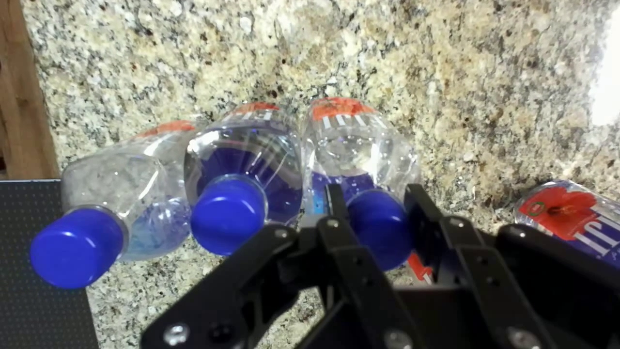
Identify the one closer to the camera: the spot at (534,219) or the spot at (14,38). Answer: the spot at (534,219)
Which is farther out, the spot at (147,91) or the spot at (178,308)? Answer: the spot at (147,91)
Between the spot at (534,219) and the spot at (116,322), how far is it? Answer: approximately 0.418 m
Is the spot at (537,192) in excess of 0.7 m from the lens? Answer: no
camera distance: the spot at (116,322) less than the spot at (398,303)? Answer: no
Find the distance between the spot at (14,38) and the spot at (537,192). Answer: approximately 1.386 m
